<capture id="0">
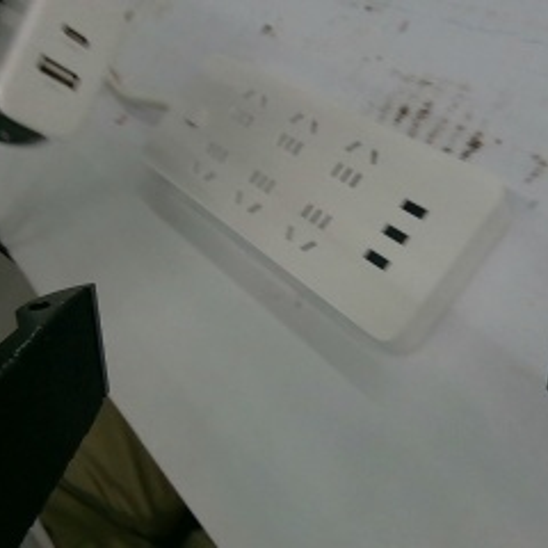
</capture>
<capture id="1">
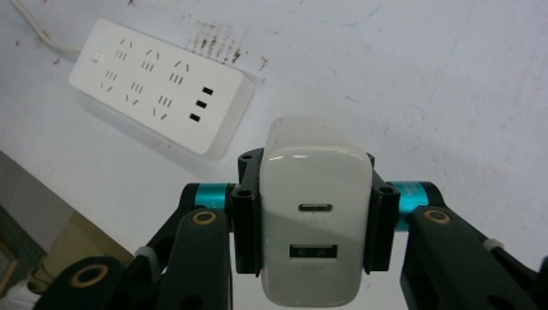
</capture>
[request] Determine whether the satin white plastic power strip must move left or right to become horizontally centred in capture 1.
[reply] right
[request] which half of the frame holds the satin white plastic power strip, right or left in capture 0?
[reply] right
